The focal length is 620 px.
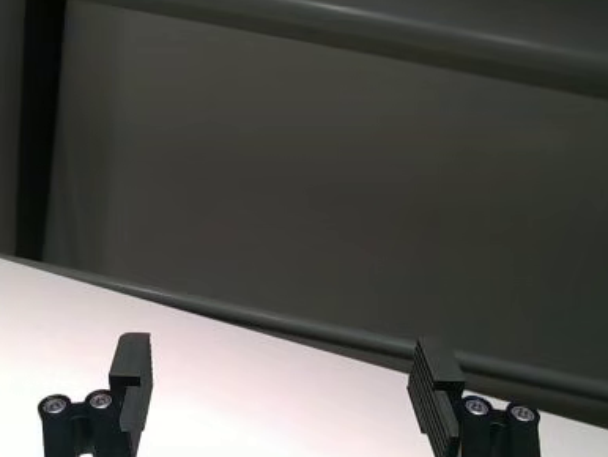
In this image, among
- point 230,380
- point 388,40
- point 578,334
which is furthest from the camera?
point 578,334

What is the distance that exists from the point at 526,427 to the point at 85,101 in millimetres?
860

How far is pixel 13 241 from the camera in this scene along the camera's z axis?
3.173 ft

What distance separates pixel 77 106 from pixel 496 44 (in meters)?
0.58

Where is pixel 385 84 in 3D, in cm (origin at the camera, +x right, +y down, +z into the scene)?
(10.6, -19.1, 86.1)

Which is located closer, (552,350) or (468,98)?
(468,98)

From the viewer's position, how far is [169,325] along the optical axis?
43.2 cm

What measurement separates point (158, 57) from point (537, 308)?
2.155 ft

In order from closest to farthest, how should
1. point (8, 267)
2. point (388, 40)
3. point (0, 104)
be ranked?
1. point (8, 267)
2. point (388, 40)
3. point (0, 104)

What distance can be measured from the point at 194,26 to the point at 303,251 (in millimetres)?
350

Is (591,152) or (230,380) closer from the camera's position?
(230,380)

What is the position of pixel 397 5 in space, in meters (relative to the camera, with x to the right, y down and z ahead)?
(0.119, -0.286, 0.839)

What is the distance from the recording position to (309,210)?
0.91 meters

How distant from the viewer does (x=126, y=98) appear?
87.9cm

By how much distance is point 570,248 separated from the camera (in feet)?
3.01

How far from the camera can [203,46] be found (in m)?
0.85

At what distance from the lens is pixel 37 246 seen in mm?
992

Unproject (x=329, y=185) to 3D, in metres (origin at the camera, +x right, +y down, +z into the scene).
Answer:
(0.035, -0.060, 0.902)

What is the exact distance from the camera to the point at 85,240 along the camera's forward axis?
946mm

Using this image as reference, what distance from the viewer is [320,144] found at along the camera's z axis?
885mm

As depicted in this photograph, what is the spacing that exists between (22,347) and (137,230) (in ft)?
1.91

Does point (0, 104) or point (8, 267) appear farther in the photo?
point (0, 104)

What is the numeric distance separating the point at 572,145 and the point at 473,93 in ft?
0.50
